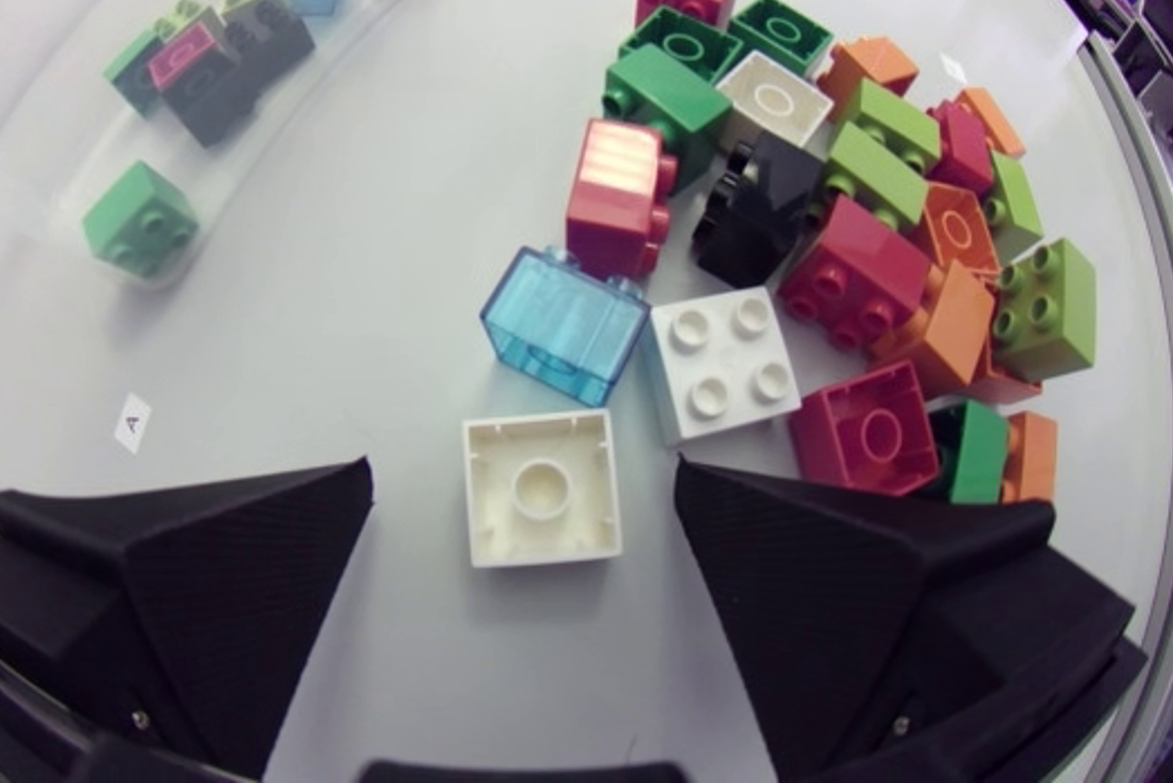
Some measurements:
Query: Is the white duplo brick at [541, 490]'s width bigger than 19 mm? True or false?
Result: True.
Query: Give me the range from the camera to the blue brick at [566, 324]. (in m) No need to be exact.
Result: 0.10 m.
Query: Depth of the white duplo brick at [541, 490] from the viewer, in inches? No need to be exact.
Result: 4 in.
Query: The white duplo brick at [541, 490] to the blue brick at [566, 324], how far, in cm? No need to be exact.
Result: 4 cm.
